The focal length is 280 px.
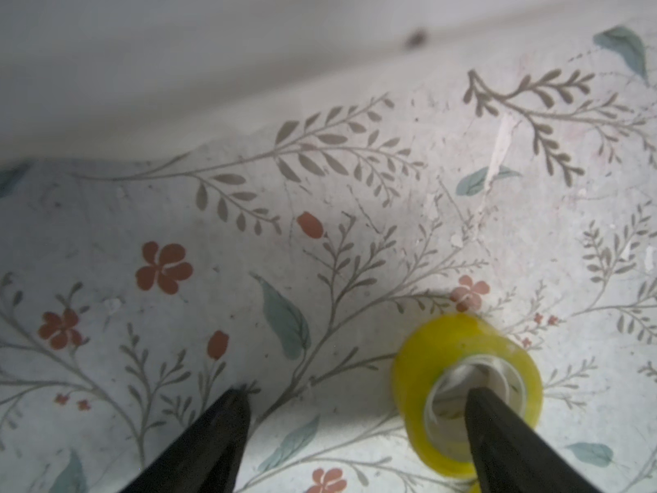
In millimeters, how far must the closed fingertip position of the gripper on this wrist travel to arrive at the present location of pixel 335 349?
18

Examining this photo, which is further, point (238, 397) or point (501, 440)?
point (238, 397)

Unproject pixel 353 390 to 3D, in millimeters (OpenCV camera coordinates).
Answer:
(10, 50, 102)

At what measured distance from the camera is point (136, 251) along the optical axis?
0.092m

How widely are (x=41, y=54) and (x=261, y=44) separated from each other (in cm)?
5.6

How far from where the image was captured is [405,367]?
9.3 centimetres

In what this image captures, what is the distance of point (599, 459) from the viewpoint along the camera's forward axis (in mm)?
112

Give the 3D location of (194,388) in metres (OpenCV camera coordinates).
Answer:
(-0.045, 0.045, 0.099)

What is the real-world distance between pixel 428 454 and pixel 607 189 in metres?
0.110

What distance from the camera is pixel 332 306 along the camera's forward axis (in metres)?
0.097

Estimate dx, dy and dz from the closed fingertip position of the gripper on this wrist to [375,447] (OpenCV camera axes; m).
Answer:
(0.009, 0.023, 0.011)

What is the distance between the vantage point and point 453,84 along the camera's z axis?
8.7cm

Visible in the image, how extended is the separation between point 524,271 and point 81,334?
0.501 ft

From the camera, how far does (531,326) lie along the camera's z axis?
10.1 cm

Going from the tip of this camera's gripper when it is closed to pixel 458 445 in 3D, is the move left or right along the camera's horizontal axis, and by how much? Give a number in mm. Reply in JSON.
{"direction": "right", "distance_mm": 35}

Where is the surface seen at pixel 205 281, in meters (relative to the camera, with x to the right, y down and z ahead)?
(-0.039, 0.011, 0.094)

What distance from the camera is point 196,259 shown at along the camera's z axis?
0.093 m

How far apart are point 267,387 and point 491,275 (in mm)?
90

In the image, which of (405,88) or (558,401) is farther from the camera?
(558,401)

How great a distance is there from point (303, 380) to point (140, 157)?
8.5 centimetres

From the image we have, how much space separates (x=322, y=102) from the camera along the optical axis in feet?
0.280

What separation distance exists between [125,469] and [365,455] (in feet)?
0.278

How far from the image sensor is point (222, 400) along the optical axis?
9.2cm

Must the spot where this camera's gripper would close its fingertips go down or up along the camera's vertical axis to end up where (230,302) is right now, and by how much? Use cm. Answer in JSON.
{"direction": "up", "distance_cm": 3.3}
